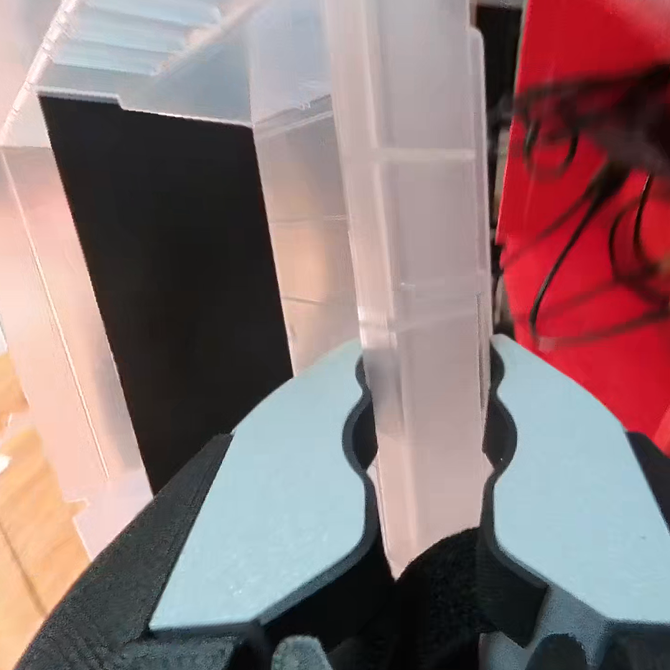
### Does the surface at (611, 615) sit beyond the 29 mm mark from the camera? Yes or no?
yes

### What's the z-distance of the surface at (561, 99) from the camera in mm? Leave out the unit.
291

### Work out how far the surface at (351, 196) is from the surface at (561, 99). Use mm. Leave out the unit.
251

